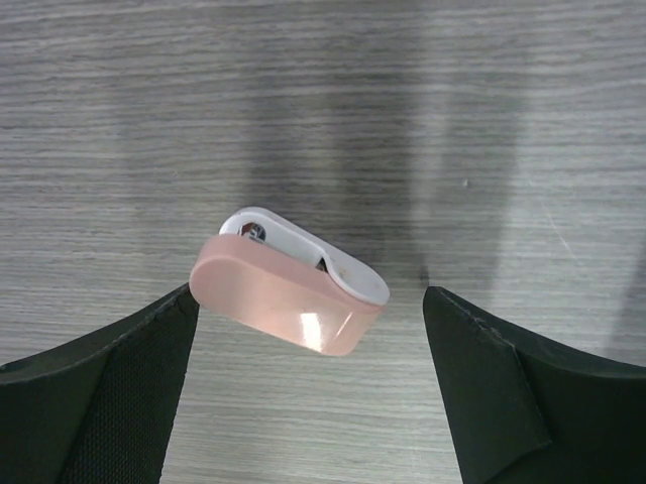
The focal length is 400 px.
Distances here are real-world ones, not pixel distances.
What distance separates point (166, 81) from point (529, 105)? ~124mm.
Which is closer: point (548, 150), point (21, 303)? Point (548, 150).
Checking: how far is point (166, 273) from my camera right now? ~169mm.
